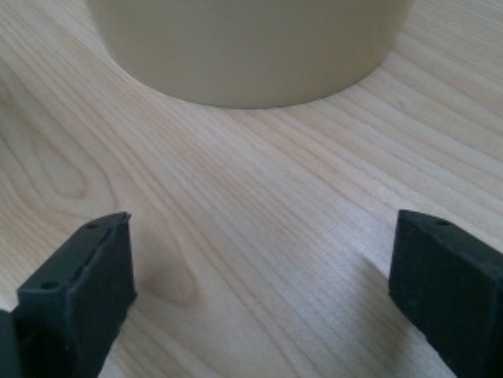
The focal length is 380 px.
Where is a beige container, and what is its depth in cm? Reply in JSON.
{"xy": [224, 52], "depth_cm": 11.8}
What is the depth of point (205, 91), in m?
0.132
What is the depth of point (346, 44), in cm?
12.3
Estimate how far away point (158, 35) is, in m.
0.119
